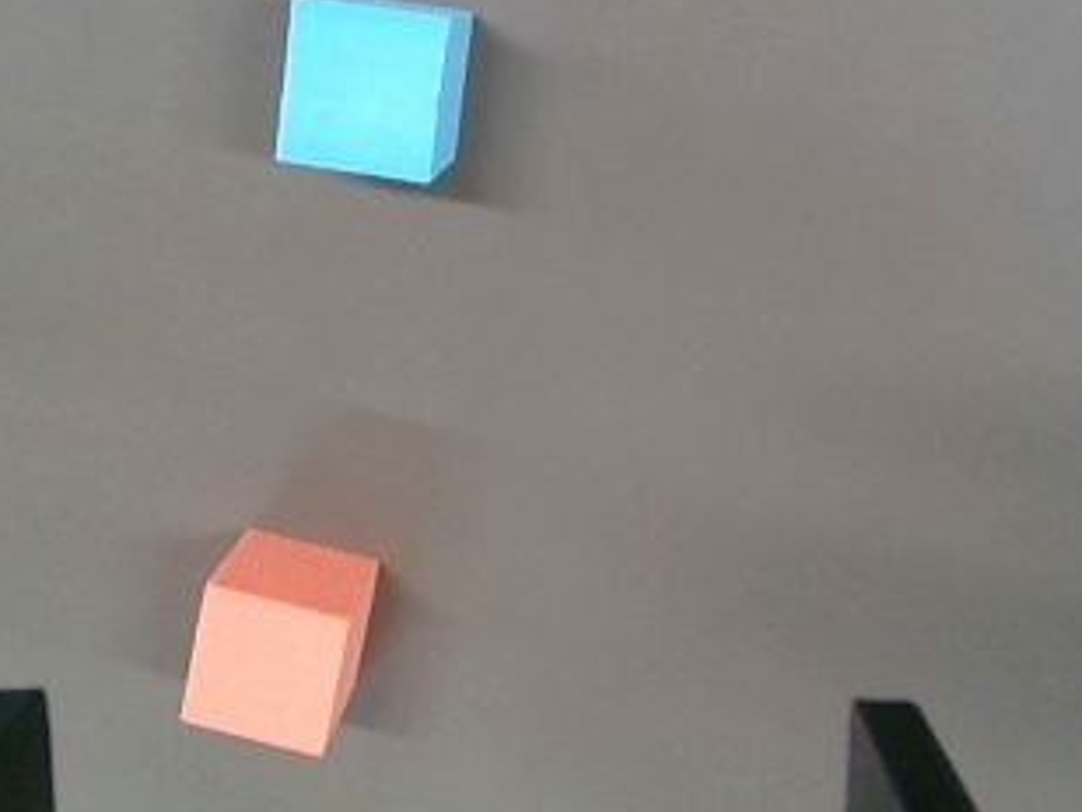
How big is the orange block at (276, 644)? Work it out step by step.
True size ≈ 8.1 cm
Edges: (253, 741), (302, 544)
Apparent size = √((302 − 253)² + (741 − 544)²) = 203 px
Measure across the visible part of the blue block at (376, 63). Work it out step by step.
True size ≈ 6.2 cm
Edges: (362, 173), (384, 3)
Apparent size = √((384 − 362)² + (173 − 3)²) = 171 px
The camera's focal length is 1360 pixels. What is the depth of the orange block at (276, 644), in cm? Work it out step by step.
Distance = focal length × true size ÷ apparent size = 1360 × 8.1 ÷ 203 = 54.3 cm
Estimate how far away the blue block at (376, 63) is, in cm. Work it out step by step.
Distance = focal length × true size ÷ apparent size = 1360 × 6.2 ÷ 171 = 49.3 cm
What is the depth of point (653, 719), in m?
0.595
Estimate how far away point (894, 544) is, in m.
0.570
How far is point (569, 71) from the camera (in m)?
0.542
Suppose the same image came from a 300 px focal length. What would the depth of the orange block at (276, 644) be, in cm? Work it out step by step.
Distance = focal length × true size ÷ apparent size = 300 × 8.1 ÷ 203 = 12.0 cm
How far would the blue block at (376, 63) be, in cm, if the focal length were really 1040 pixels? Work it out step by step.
Distance = focal length × true size ÷ apparent size = 1040 × 6.2 ÷ 171 = 37.7 cm
